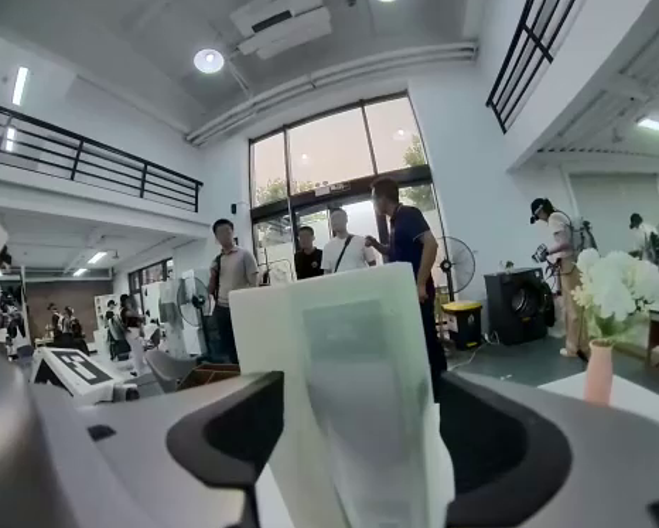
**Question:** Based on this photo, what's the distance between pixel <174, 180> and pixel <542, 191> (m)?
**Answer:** 6.62

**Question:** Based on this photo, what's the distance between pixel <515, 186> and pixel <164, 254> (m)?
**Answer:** 7.39

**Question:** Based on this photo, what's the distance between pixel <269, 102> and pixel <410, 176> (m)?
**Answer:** 3.05

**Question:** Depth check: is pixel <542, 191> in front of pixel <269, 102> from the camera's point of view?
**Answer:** Yes

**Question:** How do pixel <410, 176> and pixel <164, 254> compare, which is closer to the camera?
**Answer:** pixel <410, 176>

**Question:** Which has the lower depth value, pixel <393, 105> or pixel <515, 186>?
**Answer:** pixel <515, 186>

